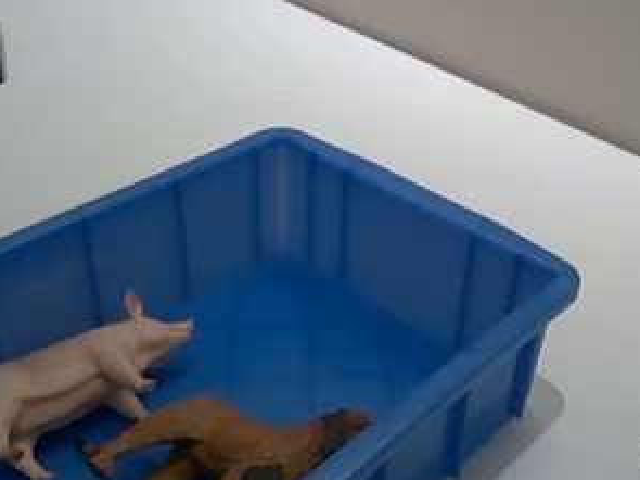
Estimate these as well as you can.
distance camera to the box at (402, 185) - 39.4 centimeters.
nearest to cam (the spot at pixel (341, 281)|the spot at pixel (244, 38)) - The spot at pixel (341, 281).
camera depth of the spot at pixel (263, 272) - 44.5 centimeters.
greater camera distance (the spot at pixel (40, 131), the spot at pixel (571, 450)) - The spot at pixel (40, 131).
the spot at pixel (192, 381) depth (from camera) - 38.1 centimeters.
